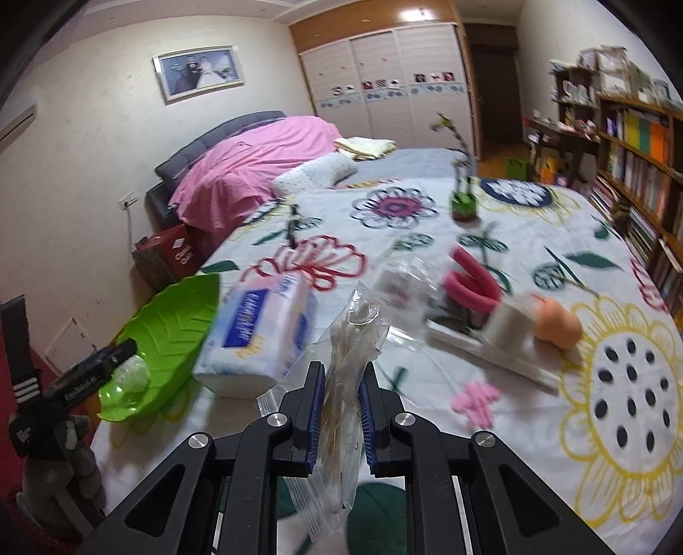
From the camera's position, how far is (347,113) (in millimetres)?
3147

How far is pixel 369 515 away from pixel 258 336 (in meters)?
0.17

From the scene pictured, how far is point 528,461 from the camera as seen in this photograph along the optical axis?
0.13 metres

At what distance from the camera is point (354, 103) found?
9.866 feet

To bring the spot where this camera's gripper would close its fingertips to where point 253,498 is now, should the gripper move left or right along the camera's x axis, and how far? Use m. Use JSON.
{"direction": "left", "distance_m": 0.021}

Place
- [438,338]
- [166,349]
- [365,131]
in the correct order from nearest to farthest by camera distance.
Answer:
1. [438,338]
2. [166,349]
3. [365,131]

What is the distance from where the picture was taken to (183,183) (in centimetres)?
166.6

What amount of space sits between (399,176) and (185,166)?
5.576ft

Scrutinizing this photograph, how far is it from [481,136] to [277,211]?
12.240ft

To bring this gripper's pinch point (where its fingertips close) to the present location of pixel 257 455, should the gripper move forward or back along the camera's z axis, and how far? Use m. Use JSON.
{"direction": "back", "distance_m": 0.070}

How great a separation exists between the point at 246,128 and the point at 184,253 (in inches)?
59.84

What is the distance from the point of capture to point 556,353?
0.18 metres

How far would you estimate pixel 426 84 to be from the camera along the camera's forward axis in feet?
7.95

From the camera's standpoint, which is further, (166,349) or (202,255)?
(202,255)

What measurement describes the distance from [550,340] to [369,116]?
3.94 meters

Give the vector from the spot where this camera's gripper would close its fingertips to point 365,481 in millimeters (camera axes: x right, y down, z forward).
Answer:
(15, 93, 27)

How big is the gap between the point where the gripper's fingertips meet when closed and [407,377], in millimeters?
101

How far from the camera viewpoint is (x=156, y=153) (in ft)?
5.15

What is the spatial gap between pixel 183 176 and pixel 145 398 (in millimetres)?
2122

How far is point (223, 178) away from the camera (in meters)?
1.31

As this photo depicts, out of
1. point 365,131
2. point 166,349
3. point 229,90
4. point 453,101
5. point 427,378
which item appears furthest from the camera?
point 365,131

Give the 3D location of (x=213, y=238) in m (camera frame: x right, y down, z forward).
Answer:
(-0.820, -0.399, 1.490)

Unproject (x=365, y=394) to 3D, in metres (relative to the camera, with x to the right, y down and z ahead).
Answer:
(0.008, 0.034, 0.093)

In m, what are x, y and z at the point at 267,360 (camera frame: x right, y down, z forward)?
(-0.059, 0.046, 0.195)

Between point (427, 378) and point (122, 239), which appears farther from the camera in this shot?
point (122, 239)

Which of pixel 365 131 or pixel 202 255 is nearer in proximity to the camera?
pixel 202 255

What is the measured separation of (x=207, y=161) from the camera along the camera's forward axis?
1627mm
